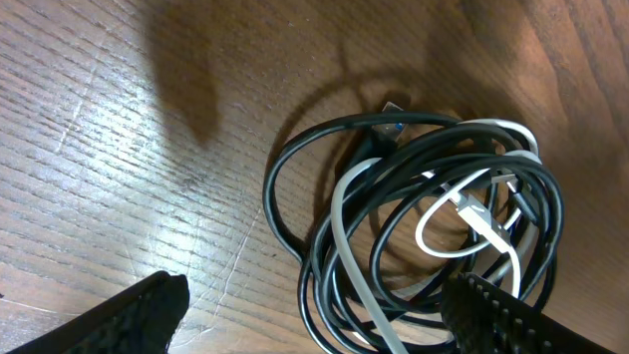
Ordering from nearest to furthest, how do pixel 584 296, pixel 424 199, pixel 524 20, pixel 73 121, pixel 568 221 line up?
pixel 73 121
pixel 524 20
pixel 424 199
pixel 568 221
pixel 584 296

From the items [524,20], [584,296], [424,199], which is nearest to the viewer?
[524,20]

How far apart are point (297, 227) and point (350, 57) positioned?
0.255 feet

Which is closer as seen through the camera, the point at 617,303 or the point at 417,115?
the point at 417,115

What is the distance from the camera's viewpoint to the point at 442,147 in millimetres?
126

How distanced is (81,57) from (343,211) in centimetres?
10.5

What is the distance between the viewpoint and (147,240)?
0.445 feet

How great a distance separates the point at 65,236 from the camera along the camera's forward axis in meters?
0.126

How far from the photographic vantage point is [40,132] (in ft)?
0.353

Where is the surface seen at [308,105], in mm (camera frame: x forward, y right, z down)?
(125, -2, -28)

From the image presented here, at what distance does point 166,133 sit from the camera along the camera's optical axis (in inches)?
4.62

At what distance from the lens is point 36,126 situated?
10.7 cm

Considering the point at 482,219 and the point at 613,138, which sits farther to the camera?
the point at 613,138

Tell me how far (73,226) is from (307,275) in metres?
0.099

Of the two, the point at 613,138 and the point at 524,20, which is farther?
the point at 613,138

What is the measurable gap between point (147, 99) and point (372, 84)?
0.271 feet

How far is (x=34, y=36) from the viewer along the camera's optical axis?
0.315 feet

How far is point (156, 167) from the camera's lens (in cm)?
12.2

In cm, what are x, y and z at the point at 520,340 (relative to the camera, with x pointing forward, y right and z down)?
(6.7, 4.3, 3.4)

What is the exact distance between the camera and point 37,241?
12.5cm

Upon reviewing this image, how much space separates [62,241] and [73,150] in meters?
0.041

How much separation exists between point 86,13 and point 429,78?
0.397 ft

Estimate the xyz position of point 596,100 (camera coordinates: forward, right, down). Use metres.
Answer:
(0.159, 0.141, -0.038)
